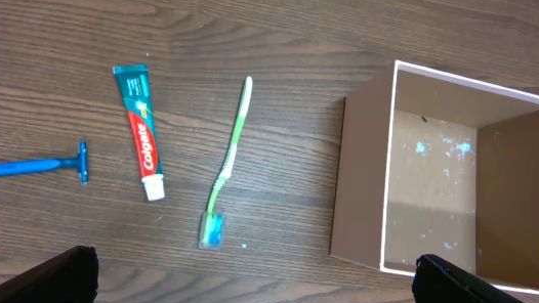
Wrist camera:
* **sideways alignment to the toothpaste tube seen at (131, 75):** Left 12.8 cm
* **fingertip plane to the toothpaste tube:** 27.4 cm
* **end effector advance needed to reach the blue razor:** 19.6 cm
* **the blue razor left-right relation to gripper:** Left
